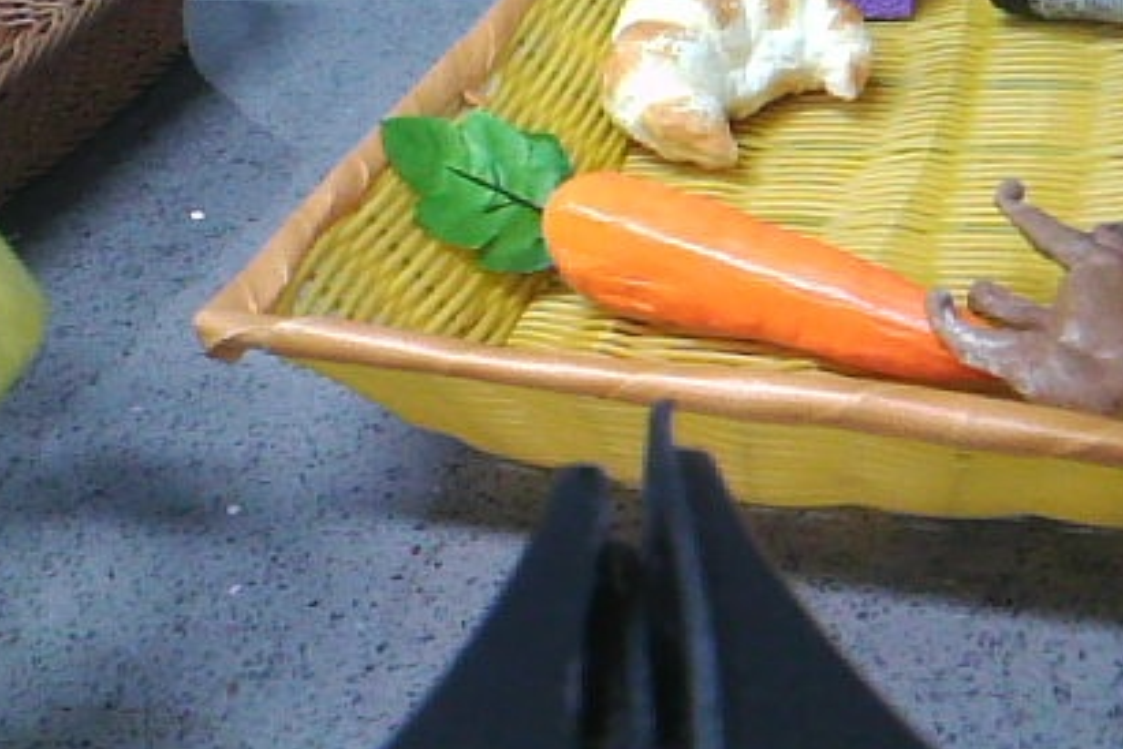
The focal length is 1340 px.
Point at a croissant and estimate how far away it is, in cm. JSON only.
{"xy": [714, 42], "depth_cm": 46.7}
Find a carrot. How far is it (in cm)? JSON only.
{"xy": [665, 255], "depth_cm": 37.4}
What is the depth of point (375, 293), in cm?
36.7
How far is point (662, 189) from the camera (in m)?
0.391
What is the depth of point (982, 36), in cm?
51.6
